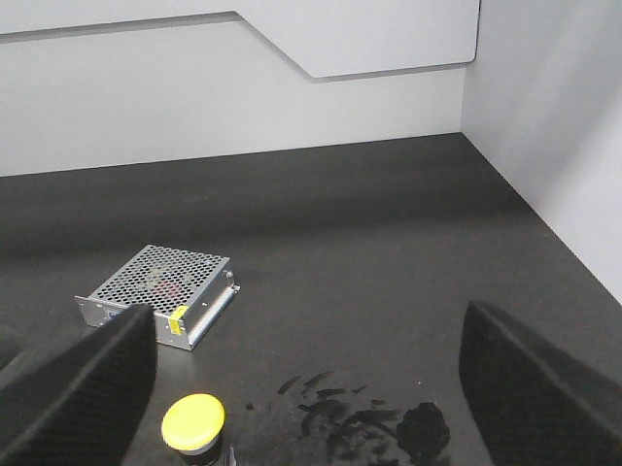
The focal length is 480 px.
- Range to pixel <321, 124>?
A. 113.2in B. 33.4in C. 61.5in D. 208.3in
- B. 33.4in
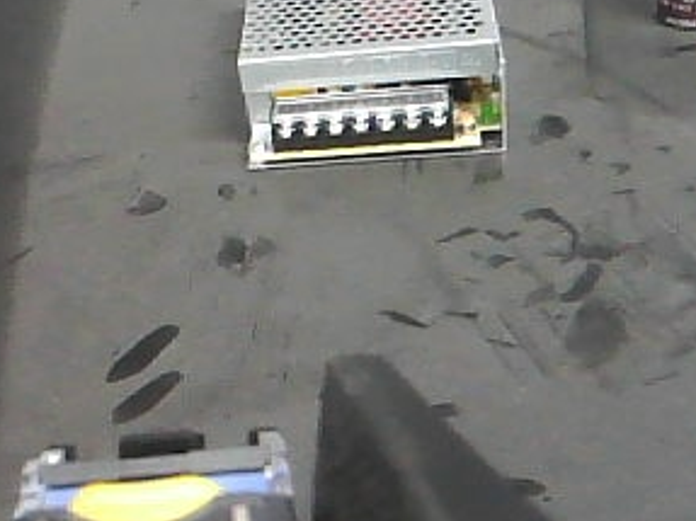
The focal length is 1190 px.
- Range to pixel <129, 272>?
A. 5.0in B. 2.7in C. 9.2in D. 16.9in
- D. 16.9in
